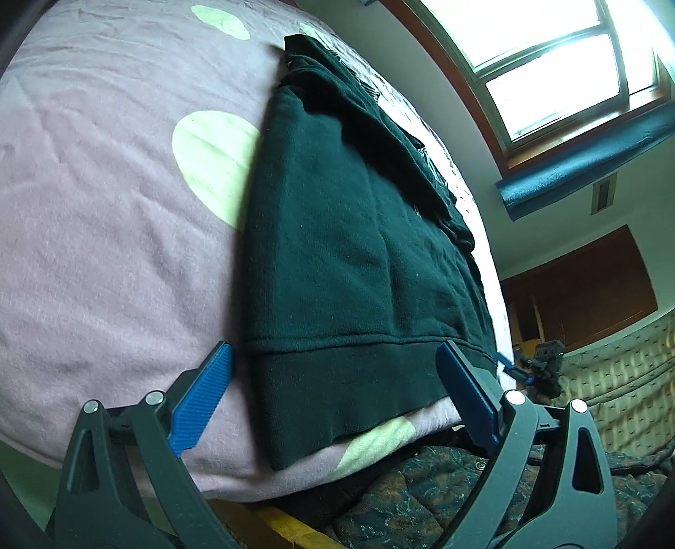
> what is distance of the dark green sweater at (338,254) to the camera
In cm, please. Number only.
18.0
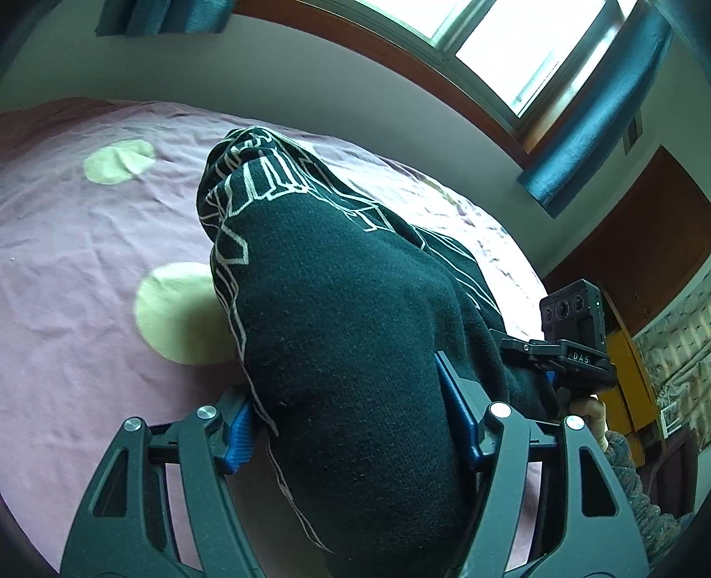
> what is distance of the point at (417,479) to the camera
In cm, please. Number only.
7.0
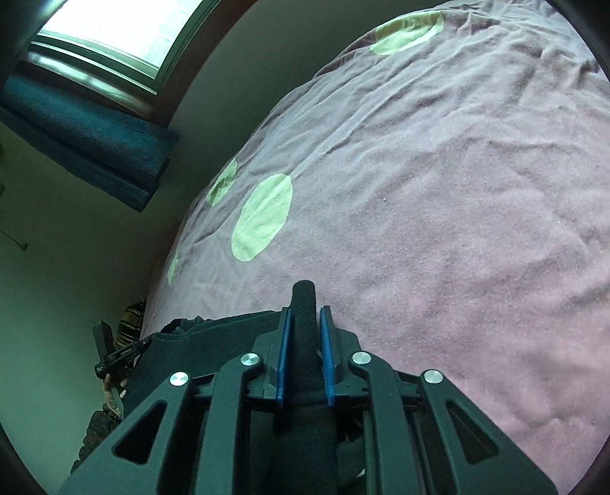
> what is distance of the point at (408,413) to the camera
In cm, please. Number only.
6.0
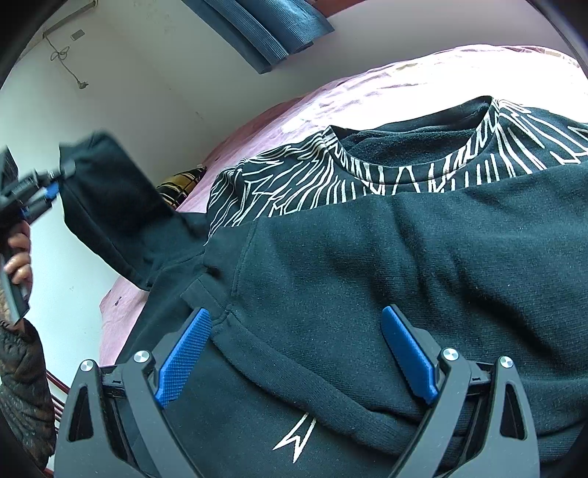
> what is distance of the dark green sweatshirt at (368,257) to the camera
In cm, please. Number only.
11.8
